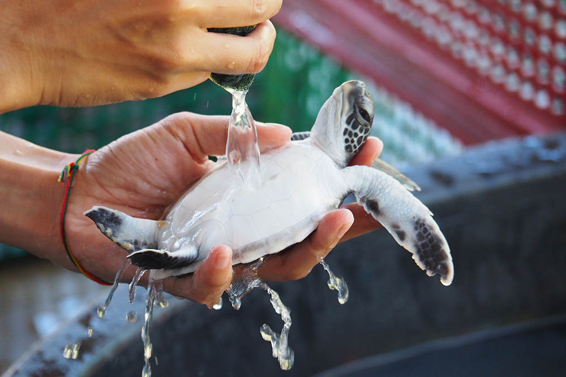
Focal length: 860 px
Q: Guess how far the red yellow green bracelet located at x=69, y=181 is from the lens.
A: Approx. 44.9 centimetres.
